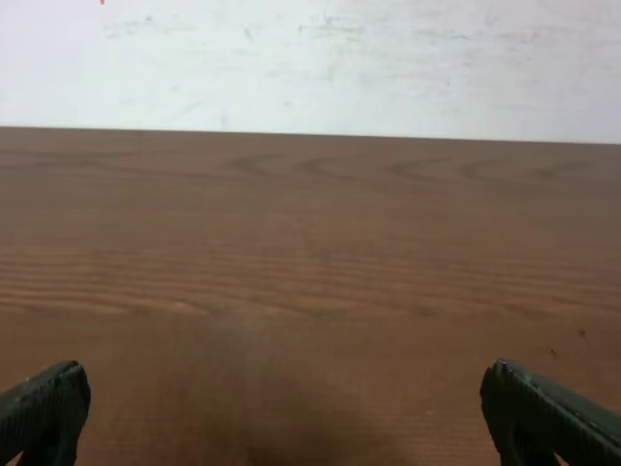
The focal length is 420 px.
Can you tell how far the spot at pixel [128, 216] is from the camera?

approx. 41.5 cm

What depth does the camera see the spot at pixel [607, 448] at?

approx. 6.5 cm

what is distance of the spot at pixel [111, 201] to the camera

approx. 43.5 cm

